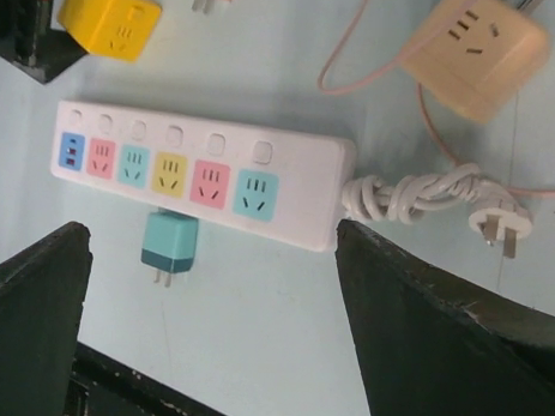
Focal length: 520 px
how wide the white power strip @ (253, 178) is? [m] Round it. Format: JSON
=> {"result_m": 0.08}
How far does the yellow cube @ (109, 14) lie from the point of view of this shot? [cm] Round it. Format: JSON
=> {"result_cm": 44}
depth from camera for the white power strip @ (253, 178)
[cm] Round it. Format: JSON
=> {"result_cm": 38}
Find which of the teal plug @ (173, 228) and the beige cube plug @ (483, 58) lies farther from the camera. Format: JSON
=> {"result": "teal plug"}
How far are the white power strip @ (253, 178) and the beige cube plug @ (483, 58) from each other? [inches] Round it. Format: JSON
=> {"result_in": 7}
